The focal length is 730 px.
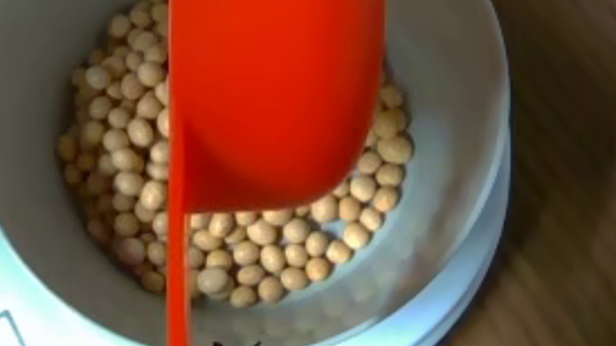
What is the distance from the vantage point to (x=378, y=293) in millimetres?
163

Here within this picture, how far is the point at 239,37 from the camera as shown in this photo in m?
0.096

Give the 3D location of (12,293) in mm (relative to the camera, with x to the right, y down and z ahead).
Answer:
(-89, 37, 210)

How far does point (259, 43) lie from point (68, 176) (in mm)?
110

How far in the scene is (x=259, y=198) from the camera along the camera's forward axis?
4.27 inches

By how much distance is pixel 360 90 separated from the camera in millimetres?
104

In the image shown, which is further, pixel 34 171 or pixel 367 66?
pixel 34 171

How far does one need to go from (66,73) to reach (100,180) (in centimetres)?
3.2

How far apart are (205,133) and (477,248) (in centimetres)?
11.9

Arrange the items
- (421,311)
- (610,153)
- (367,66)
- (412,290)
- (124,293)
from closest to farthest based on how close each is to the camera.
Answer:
(367,66) < (412,290) < (124,293) < (421,311) < (610,153)

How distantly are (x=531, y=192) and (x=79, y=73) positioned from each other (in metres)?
0.142

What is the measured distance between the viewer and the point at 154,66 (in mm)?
189

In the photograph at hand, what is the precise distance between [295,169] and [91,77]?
0.335ft

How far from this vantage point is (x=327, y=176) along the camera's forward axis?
0.109 m

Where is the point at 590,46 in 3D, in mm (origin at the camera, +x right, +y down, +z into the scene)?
(88, -41, 252)

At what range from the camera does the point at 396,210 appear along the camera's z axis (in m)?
0.194

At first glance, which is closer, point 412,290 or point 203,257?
point 412,290

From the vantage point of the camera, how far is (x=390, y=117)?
0.198 m

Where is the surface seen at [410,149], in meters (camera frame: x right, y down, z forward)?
(0.025, -0.006, 0.197)

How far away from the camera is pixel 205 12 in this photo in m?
0.094

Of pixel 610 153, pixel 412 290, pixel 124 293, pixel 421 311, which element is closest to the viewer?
pixel 412 290

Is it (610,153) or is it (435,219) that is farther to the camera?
(610,153)
